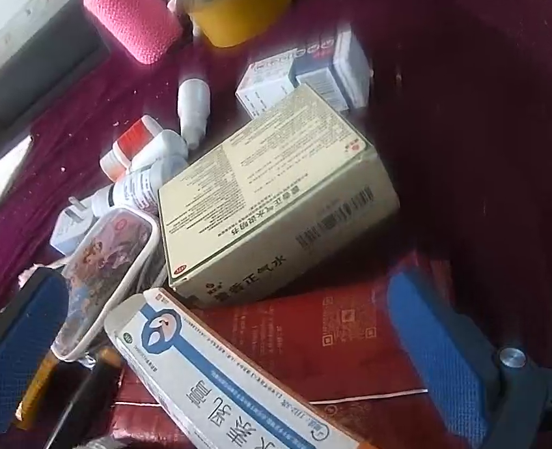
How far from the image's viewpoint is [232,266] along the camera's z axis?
0.163 metres

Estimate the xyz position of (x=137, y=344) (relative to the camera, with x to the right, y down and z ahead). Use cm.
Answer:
(-5.3, 4.9, 14.9)

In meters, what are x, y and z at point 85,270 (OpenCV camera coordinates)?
(-0.112, 0.031, 0.220)

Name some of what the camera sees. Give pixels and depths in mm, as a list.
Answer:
- orange-ended carton (259, 431): 106 mm
- beige box (278, 203): 159 mm

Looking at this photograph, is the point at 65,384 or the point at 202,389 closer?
the point at 202,389

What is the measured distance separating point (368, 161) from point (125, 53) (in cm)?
54.1

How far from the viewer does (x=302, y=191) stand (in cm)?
15.6

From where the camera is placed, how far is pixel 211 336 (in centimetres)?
13.4

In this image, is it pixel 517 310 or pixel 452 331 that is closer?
pixel 452 331

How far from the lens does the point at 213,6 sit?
334mm

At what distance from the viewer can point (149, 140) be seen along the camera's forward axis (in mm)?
286

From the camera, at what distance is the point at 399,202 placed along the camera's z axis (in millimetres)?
171

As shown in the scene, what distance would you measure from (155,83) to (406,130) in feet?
1.043

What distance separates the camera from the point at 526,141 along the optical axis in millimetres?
150

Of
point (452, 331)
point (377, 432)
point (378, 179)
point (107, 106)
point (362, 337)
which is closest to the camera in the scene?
point (452, 331)

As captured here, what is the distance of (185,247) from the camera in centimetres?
17.2

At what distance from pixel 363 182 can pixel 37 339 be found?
12.7 cm

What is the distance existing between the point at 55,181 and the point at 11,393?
0.408m
